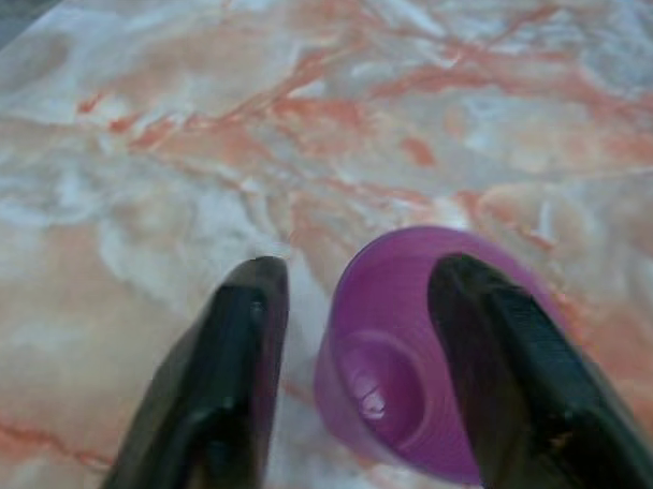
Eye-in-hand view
Q: Compute the norm of the vector from pixel <534, 264> to pixel <248, 3>. Use mm. Reply in plain English.
A: roughly 275 mm
Q: From the camera's point of view, how much farther is pixel <534, 264> than pixel <465, 400>? Use mm. Reply in plain English.
A: My estimate is 175 mm.
Q: In this image, which is closer: pixel <524, 204> or pixel <491, 308>? Reply in plain English.
A: Pixel <491, 308> is in front.
Q: Say which is more distant from the camera: pixel <462, 178> or pixel <248, 3>. Reply in plain English.
A: I think pixel <248, 3>.
Q: Depth reading at pixel <216, 215>? Use mm. Reply in plain English.
A: Its depth is about 228 mm.
